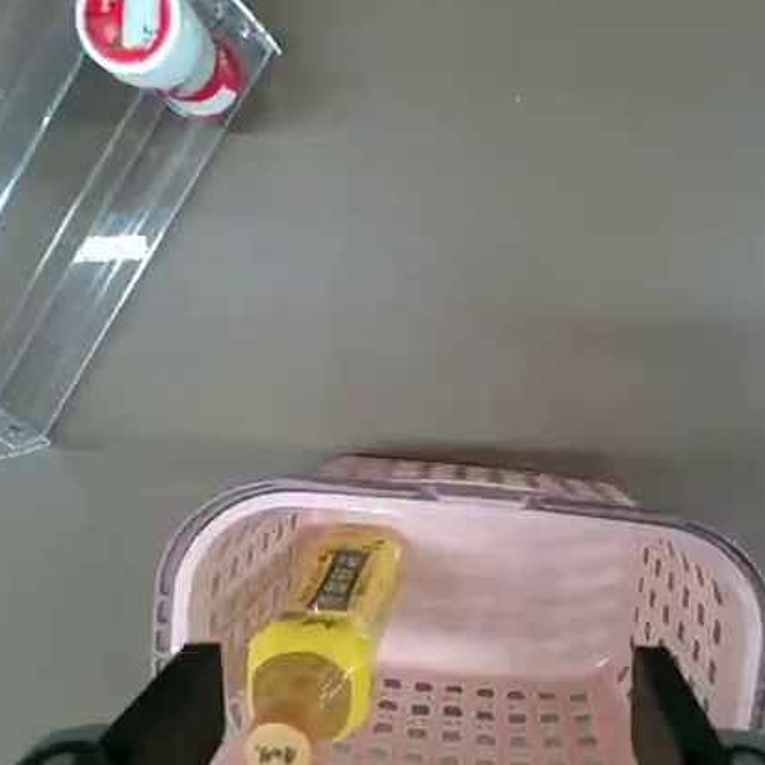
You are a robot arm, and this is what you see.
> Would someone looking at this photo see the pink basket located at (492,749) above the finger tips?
no
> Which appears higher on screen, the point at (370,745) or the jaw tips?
the jaw tips
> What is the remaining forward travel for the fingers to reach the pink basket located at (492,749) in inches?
10.5
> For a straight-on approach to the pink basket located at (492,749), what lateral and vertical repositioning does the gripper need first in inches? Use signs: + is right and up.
[0.7, -7.3]
